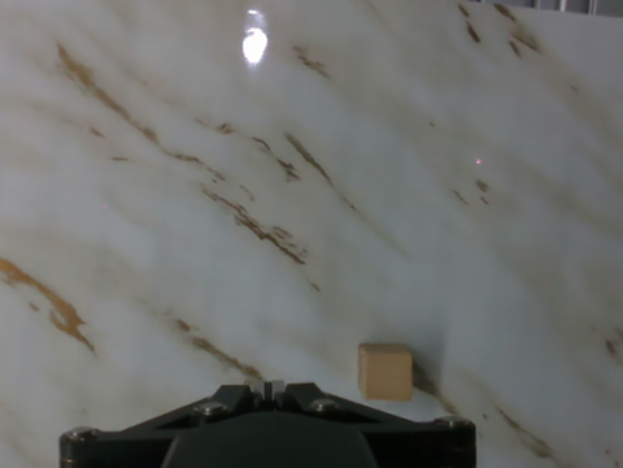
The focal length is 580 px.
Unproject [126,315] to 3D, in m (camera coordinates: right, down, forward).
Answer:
(-0.127, 0.056, 0.398)

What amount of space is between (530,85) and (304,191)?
17.3cm

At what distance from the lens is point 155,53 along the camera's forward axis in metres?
0.40

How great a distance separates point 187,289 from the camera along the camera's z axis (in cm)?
40.0

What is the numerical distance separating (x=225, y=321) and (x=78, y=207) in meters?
0.13

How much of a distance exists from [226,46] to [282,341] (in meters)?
0.21

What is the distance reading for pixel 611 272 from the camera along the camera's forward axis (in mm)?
417

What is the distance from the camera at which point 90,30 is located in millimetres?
400

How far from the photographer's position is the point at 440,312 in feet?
1.34

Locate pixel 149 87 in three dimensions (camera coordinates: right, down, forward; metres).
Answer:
(-0.112, -0.101, 0.401)

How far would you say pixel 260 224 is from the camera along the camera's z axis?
404 millimetres

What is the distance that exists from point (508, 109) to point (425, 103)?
5.8cm

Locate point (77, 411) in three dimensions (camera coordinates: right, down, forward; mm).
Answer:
(-160, 121, 395)

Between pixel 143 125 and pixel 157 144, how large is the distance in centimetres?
1.7

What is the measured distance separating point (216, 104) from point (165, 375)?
0.19 meters

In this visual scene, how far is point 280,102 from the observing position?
0.41 meters

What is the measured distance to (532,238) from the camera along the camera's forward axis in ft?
1.36

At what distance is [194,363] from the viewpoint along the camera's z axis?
0.40 metres

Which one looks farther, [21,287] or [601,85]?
[601,85]
